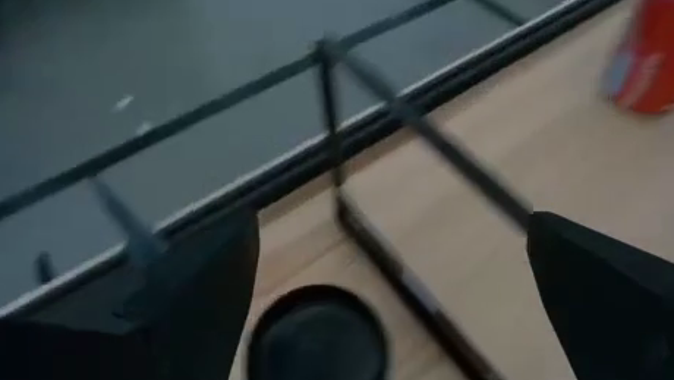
Input: please estimate depth for the end rods seen at (327, 106)
Roughly is fine.
Output: 28 cm
Input: Say whether the arm needs to shift left or right to align with the end rods seen at (327, 106).
Output: left
